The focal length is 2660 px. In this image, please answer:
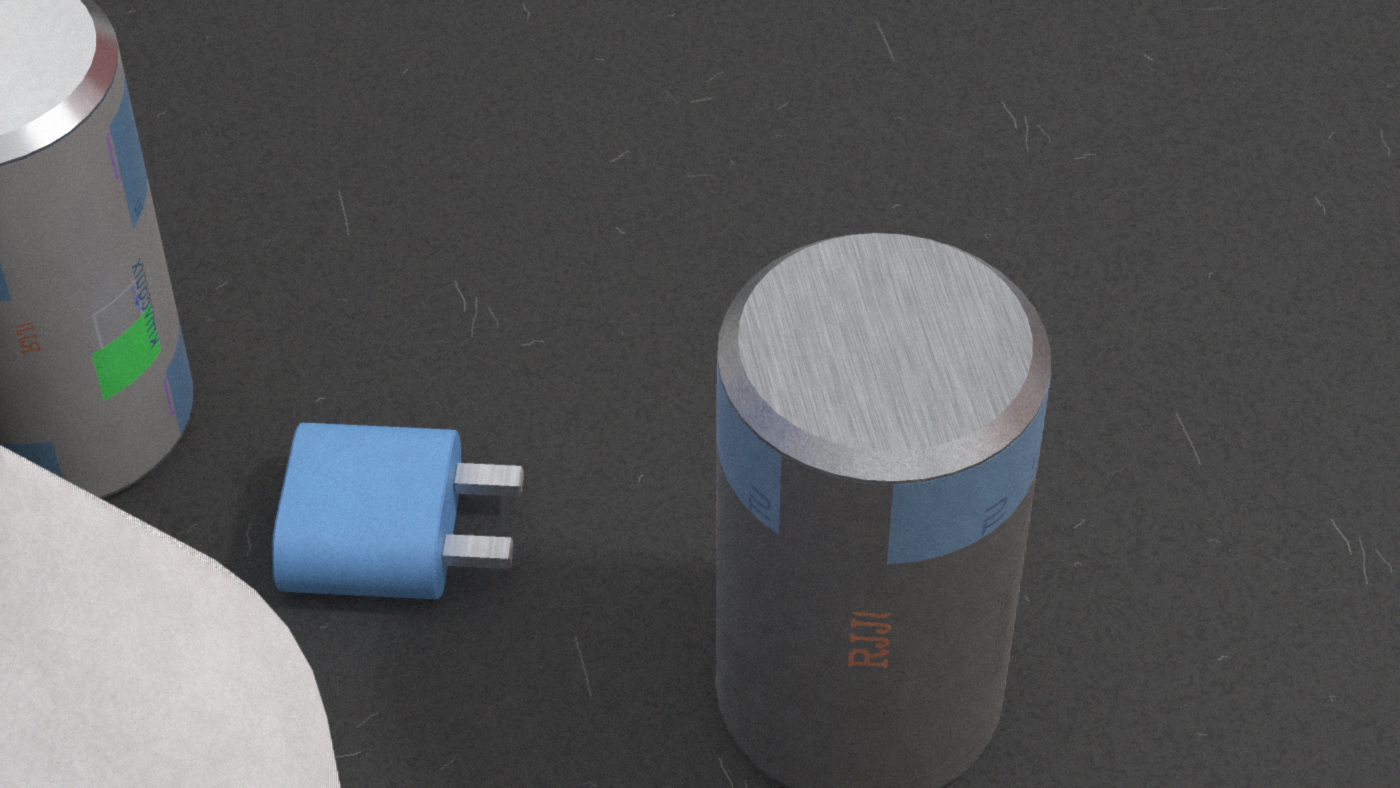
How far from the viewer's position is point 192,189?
2.377 ft

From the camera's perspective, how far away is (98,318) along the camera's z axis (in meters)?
0.61

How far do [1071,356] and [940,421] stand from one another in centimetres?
18.2

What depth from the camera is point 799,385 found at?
1.689ft

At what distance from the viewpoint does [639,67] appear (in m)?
0.76

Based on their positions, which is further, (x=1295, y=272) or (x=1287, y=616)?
(x=1295, y=272)

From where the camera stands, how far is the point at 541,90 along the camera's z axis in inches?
29.55

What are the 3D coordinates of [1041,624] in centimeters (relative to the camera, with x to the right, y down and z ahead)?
(8.1, 5.4, 62.8)

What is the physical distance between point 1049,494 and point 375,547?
0.17m

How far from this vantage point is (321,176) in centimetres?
72.8

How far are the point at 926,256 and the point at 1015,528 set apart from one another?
5.8cm

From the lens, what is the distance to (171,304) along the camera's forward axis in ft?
2.10

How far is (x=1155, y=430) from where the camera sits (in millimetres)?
667

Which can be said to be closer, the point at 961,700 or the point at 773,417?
the point at 773,417

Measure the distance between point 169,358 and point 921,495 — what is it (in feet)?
0.72

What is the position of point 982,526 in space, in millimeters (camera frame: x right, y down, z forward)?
(56, 26, 525)

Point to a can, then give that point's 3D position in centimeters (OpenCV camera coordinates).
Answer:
[873,508], at (3.3, 2.2, 51.1)

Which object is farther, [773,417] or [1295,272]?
[1295,272]
